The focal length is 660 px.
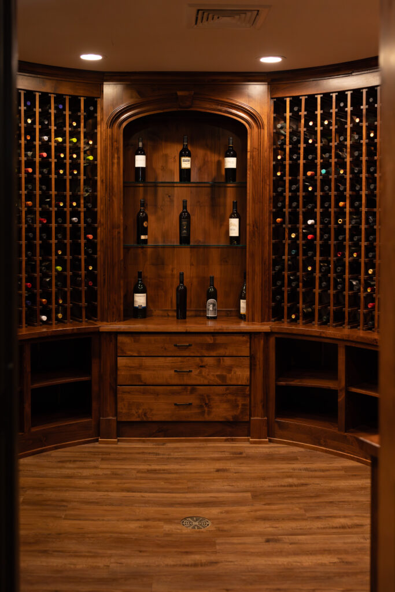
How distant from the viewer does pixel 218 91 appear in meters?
4.84

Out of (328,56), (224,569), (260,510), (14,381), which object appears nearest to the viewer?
(14,381)

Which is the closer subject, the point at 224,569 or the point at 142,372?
the point at 224,569

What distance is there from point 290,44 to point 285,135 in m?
0.85

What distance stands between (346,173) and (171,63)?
143 centimetres

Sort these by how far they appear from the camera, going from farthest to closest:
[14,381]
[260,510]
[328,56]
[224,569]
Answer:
[328,56] > [260,510] > [224,569] > [14,381]

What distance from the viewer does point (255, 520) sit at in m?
3.53

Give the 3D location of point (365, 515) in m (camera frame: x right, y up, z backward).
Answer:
(0.92, -1.20, -3.59)

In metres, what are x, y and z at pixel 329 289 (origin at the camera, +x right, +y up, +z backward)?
(0.95, 0.04, -4.73)

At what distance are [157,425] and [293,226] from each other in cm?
174

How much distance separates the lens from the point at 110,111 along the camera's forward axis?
480cm

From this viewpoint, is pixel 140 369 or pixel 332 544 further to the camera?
pixel 140 369

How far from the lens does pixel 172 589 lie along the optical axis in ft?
9.28

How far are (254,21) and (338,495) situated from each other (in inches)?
108

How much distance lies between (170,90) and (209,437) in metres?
2.57

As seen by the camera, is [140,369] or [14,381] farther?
[140,369]

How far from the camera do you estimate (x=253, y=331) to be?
4742mm

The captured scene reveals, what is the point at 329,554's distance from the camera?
3.15m

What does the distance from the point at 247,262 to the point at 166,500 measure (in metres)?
1.87

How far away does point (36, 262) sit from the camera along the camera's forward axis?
15.2ft

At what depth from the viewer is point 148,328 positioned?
4.71 meters

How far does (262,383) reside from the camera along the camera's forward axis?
4.81 m

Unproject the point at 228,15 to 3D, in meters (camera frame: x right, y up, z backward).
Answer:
(0.17, 1.50, -3.53)
